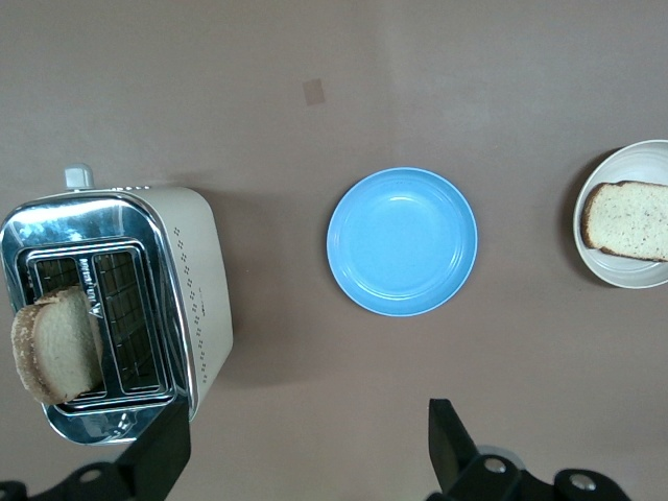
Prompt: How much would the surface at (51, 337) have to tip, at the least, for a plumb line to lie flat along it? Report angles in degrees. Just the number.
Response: 11

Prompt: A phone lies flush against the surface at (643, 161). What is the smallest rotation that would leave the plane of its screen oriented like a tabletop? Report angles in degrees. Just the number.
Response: 9

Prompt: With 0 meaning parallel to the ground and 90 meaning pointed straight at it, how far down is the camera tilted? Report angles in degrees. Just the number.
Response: 80

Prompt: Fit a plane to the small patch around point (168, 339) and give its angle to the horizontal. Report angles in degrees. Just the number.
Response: 2

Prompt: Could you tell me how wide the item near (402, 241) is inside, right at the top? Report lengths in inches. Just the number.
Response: 7.3

